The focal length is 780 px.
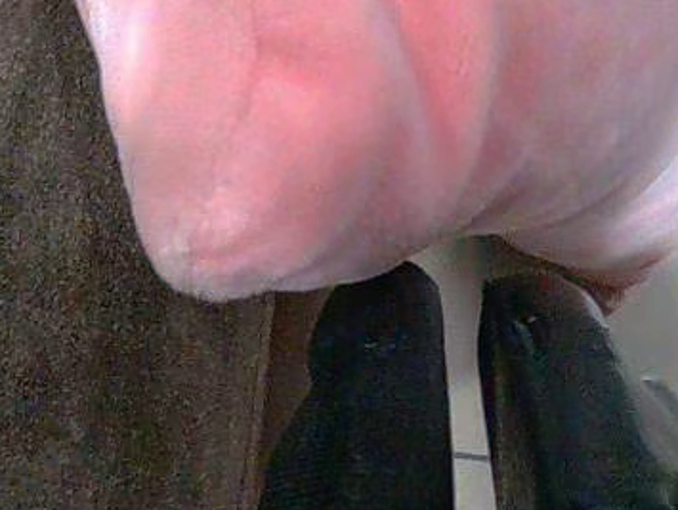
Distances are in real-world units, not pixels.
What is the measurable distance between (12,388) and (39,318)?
0.01 metres

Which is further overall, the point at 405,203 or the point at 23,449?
the point at 23,449

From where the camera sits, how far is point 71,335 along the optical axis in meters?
0.13

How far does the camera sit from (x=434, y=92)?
0.07 metres

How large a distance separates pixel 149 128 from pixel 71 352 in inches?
3.02

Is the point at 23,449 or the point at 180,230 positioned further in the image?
the point at 23,449

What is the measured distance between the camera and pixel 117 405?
0.14 meters

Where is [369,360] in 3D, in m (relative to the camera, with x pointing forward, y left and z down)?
(0.072, -0.003, 0.010)

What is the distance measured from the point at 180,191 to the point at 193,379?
0.330 feet

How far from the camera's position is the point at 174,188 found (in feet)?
0.22

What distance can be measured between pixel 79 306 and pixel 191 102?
0.08m

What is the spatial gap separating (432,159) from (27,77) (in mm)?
80

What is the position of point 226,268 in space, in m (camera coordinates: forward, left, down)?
(0.067, 0.009, 0.001)

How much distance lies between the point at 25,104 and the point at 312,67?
77 mm

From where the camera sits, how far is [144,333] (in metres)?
0.14

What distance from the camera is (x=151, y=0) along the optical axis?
6.5 centimetres

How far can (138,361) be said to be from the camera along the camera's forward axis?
0.473ft

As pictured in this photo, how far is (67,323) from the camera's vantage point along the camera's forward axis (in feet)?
0.43

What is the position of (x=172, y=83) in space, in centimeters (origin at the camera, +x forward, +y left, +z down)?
(6.4, 1.3, -1.4)

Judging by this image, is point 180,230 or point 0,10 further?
point 0,10

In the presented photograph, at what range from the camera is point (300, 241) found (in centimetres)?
6.7
